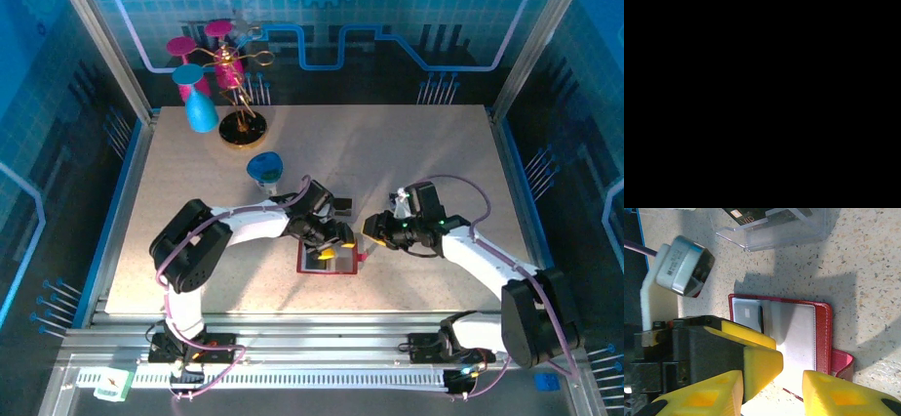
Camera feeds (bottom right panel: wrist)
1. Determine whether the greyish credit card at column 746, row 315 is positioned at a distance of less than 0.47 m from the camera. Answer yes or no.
Yes
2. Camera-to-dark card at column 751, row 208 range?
Depth: 0.17 m.
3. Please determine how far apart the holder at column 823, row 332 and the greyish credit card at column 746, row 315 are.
Looks like 0.10 m.
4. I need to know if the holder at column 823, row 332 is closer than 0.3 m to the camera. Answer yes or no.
Yes
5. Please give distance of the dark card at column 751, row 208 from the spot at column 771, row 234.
Around 0.03 m, point to point.
